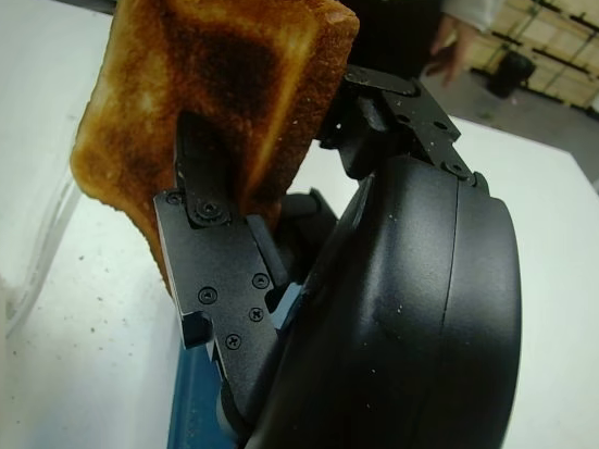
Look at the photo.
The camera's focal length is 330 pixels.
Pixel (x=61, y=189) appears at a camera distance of 8.8 in.
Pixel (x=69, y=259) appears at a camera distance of 7.7 in.
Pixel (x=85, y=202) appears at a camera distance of 8.8 in.
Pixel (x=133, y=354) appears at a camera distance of 6.9 in.
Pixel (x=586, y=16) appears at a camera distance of 81.2 in.
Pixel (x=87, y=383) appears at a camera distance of 6.3 in.
